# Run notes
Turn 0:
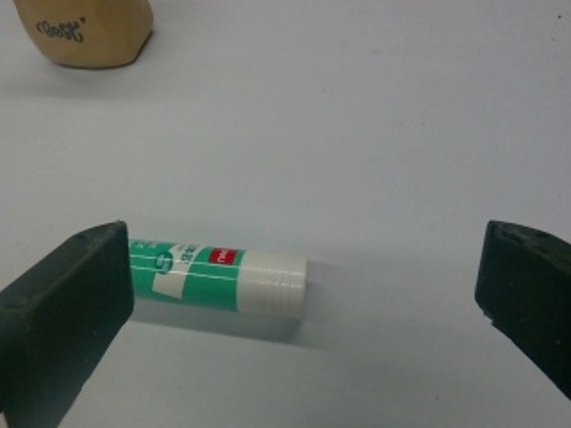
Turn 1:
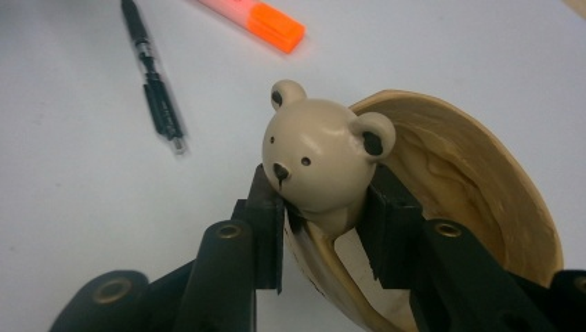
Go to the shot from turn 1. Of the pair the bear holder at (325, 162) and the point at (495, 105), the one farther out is the point at (495, 105).
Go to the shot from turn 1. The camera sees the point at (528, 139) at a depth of 216 millimeters.
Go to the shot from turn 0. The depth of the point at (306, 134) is 223 millimeters.
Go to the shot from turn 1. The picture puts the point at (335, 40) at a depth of 237 millimeters.
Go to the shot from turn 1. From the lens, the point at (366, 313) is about 82 millimeters away.
